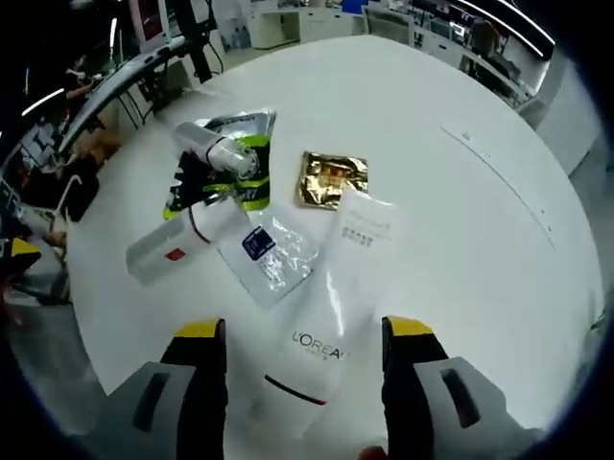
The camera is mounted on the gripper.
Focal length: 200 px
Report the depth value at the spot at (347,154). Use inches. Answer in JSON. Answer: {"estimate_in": 7.7}
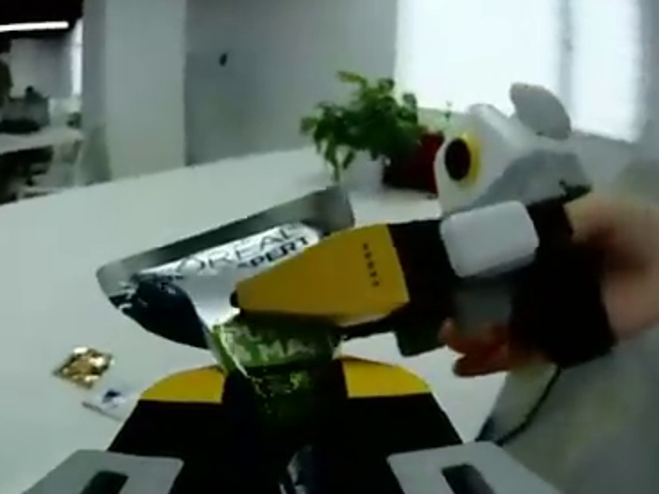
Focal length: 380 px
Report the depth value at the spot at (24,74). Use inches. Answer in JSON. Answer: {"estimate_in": 147.7}
